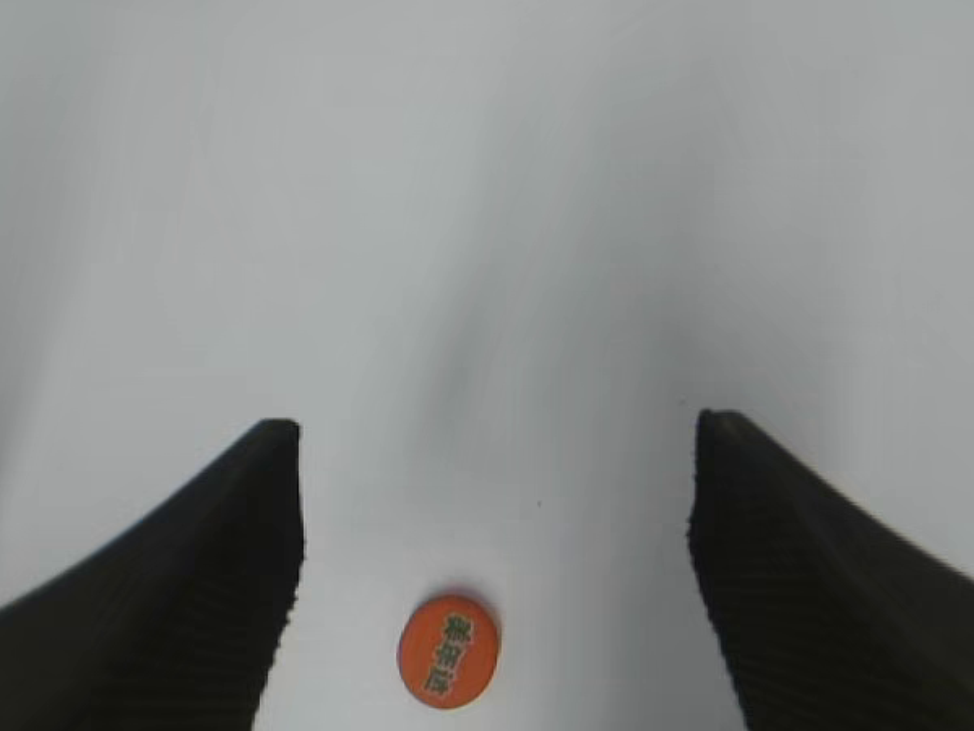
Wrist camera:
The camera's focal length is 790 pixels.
How far to the side of the end effector does the orange cap located at 450,637 lie (m)? Digits only. Count right as positive. -> -0.014
Estimate the distance from the camera to the orange cap located at 450,637. (in m) Digits only. -> 0.229
Please tell me how far I should go up or down in the tool frame to center on the orange cap located at 450,637. (in m) Digits only. Count down as positive. -> 0.107
